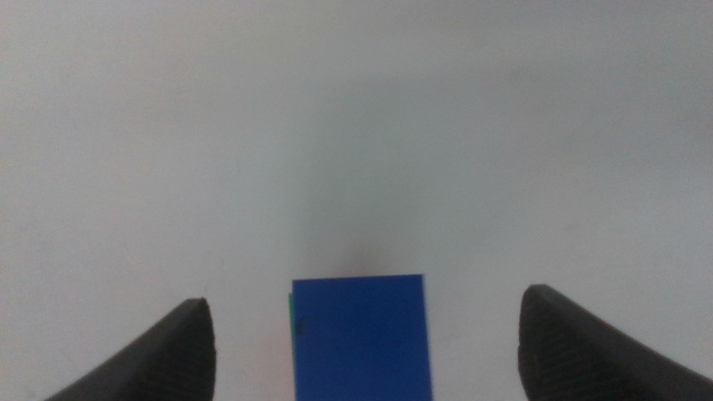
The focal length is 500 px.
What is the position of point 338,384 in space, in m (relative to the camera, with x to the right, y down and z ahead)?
(-0.009, 0.069, 0.190)

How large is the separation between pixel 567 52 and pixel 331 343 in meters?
0.317

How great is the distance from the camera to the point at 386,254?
0.340 meters

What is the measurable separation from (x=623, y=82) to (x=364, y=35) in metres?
0.204

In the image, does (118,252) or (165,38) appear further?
(165,38)

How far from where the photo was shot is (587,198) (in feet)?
1.195

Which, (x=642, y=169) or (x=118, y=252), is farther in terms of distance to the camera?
(x=642, y=169)

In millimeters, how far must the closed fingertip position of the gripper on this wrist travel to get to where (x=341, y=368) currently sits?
81

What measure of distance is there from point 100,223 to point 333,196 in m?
0.152

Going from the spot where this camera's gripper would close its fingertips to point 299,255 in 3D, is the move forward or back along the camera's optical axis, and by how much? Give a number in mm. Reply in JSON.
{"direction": "forward", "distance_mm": 217}

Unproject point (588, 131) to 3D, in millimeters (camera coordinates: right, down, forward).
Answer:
(170, -53, 379)

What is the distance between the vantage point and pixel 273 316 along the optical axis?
1.062ft

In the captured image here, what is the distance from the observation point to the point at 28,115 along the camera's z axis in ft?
1.127

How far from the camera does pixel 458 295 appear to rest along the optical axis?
33.6cm

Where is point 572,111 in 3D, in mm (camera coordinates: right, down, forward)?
(159, -69, 382)

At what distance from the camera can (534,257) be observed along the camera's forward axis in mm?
348

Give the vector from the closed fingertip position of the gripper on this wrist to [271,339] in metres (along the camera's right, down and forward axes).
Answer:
(-0.061, 0.058, 0.201)

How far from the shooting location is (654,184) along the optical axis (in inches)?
14.70

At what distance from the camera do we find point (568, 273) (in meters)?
0.348

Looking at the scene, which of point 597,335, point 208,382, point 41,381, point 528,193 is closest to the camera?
point 597,335

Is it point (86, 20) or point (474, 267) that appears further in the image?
point (86, 20)

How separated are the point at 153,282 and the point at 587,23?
0.377m

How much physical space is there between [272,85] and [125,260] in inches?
6.12

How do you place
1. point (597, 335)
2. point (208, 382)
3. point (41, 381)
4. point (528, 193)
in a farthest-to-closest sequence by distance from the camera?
1. point (528, 193)
2. point (41, 381)
3. point (208, 382)
4. point (597, 335)

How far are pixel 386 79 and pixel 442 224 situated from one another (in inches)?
4.59

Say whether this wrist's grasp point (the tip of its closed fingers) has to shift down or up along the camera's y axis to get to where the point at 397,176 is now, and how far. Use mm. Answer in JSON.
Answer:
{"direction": "up", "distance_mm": 47}

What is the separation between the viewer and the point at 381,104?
0.370m
